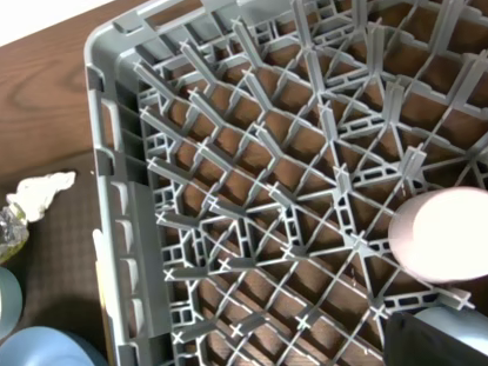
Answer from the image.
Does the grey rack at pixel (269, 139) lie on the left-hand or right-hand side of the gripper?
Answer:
right
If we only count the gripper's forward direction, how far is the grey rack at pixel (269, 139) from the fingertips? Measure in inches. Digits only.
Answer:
10.3
